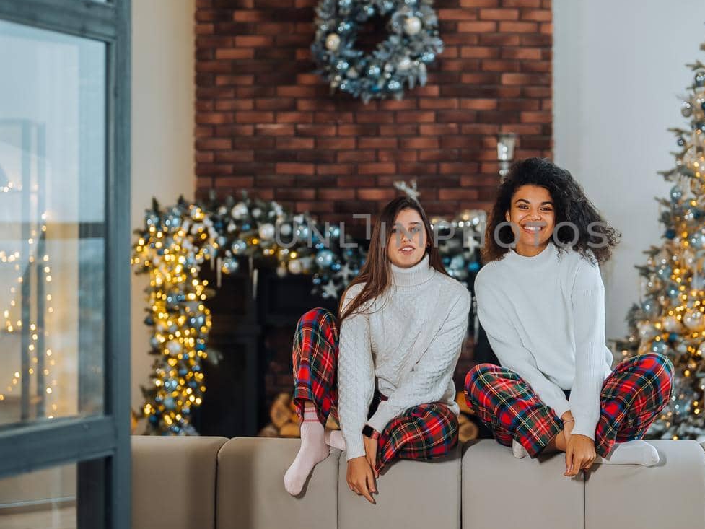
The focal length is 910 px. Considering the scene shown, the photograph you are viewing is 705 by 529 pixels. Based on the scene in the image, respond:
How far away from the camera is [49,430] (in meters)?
1.63

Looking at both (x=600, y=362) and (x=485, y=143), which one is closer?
(x=600, y=362)

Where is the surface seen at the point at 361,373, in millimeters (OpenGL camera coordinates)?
(23, -268, -2269)

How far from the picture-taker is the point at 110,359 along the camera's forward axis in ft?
5.64

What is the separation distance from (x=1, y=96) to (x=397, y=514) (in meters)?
1.26

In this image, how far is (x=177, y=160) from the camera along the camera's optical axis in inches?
204

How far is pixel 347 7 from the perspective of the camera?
472cm

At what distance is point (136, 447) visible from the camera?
2.24 m

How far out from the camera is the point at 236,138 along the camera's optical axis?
5.16 meters

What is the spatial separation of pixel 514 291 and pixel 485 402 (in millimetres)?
349

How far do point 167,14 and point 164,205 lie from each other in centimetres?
106

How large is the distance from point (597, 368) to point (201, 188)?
11.2ft

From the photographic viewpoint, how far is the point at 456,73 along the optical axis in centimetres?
494

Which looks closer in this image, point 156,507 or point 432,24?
point 156,507

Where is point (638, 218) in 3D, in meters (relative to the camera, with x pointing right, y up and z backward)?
(1.58, 0.25, -4.92)

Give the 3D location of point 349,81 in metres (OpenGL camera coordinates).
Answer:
(-0.01, 0.97, -4.80)

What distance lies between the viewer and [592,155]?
4975mm

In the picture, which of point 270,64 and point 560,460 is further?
point 270,64

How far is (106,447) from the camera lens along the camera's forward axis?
1.72m

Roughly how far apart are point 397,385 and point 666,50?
3.36 meters

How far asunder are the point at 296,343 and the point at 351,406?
0.24 metres
